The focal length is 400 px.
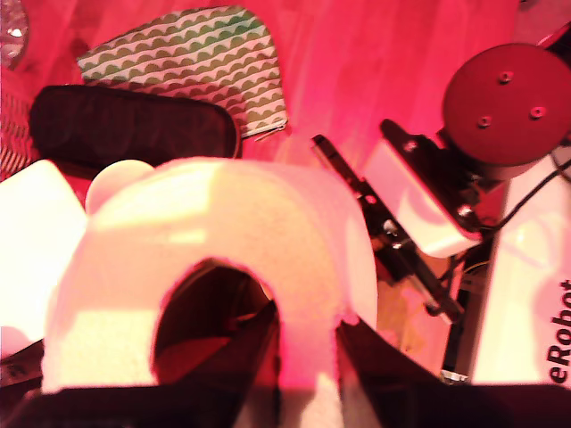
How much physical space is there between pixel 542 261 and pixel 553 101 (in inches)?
10.26

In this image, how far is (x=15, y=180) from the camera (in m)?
0.39

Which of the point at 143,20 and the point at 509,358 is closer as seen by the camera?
the point at 509,358

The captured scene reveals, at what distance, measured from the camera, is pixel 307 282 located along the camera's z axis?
0.10m

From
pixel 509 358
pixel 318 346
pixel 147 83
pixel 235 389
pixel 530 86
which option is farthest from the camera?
pixel 147 83

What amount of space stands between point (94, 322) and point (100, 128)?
1.259 ft

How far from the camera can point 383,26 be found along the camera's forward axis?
0.47 meters

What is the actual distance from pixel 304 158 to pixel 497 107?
0.27m

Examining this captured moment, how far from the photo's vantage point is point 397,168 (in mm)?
207

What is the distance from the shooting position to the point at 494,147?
0.20 metres

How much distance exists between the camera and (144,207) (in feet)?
0.36

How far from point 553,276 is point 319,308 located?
38.5 centimetres

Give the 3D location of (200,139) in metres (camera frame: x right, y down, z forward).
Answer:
(-0.095, -0.083, 0.422)

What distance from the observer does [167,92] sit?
468 mm

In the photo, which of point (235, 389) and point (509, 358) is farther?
point (509, 358)

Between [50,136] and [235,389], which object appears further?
[50,136]

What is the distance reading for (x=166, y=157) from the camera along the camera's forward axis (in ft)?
1.41

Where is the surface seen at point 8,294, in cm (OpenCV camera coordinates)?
(-28.0, 7.5, 40.1)

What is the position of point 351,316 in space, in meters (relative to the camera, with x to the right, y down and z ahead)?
(0.016, 0.026, 0.106)

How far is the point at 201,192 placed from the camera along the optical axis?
109mm

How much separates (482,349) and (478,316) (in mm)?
32

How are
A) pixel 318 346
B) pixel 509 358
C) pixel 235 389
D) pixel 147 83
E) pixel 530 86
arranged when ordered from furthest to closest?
pixel 147 83, pixel 509 358, pixel 530 86, pixel 318 346, pixel 235 389

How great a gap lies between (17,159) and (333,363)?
467 millimetres
